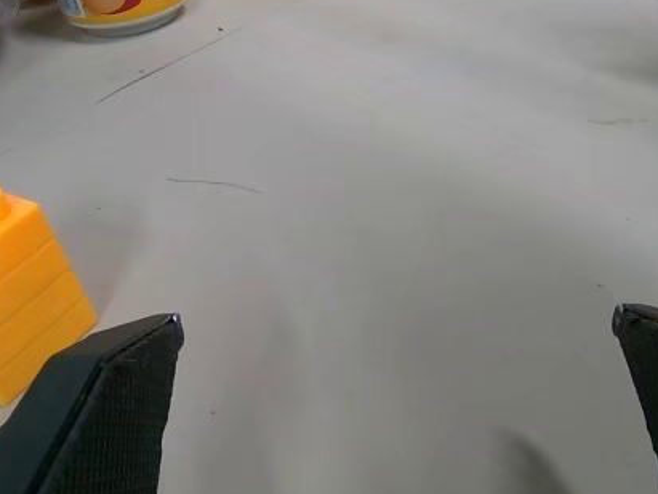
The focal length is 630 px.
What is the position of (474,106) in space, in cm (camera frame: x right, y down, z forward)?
(5.2, -5.0, 22.8)

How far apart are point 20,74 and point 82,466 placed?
283 millimetres

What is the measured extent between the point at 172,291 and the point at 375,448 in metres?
0.073

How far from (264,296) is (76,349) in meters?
0.081

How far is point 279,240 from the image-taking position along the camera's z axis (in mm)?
180

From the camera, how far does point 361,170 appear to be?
20.3cm

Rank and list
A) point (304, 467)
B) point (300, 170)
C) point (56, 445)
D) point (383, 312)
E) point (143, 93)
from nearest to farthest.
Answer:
point (56, 445) < point (304, 467) < point (383, 312) < point (300, 170) < point (143, 93)

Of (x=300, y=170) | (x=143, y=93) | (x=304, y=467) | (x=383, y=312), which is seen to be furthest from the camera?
(x=143, y=93)

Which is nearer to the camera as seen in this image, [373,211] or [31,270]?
[31,270]

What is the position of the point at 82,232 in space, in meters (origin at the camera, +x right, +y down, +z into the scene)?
(-0.074, -0.004, 0.193)

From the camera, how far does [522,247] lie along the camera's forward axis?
165 millimetres

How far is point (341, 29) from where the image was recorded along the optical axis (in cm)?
30.3

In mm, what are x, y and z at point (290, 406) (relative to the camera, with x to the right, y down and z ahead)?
(-8, 34, 132)

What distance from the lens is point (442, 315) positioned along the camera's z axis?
0.487ft

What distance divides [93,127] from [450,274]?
0.523 feet

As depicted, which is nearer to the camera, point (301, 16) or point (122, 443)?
point (122, 443)

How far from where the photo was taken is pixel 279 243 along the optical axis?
178 mm

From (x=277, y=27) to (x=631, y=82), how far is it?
164 millimetres

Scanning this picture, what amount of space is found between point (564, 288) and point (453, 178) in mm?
56

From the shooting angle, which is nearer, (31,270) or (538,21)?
(31,270)

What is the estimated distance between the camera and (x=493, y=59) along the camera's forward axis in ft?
0.846

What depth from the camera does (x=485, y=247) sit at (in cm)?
16.6

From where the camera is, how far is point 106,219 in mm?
197
